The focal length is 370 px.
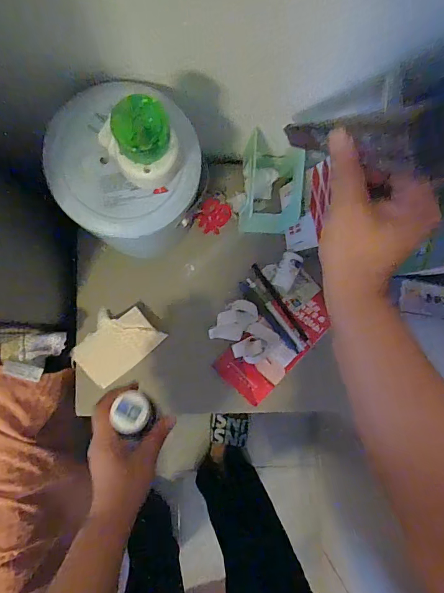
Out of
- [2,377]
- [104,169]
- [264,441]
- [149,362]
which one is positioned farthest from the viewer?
[264,441]

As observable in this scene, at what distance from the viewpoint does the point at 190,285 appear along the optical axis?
0.57 m

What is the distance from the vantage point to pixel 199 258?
1.885ft

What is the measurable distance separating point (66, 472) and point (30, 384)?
157 millimetres

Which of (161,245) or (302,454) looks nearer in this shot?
(161,245)

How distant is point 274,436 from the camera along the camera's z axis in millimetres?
1115

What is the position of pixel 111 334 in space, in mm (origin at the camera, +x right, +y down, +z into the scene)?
(-163, 56, 550)

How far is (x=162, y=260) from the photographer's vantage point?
55.9 cm

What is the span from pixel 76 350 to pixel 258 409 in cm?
28.9

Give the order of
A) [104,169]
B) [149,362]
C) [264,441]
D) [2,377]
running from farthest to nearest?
[264,441], [149,362], [2,377], [104,169]

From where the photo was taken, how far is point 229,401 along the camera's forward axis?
1.880 feet

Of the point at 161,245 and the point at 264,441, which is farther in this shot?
the point at 264,441

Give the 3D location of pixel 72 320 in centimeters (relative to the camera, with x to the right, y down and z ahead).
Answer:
(-22.1, 3.5, 55.2)

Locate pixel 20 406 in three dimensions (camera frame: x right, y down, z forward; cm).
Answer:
(-26.1, 14.1, 47.9)

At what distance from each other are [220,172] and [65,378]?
14.93 inches

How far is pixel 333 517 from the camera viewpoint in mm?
1036

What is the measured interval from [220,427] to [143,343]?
54.6 centimetres

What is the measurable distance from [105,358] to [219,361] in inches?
6.69

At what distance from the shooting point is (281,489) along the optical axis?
1.07 meters

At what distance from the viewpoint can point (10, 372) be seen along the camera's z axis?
464mm

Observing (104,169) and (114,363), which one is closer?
(104,169)

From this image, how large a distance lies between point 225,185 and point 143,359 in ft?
0.94

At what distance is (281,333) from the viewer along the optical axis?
0.58 metres
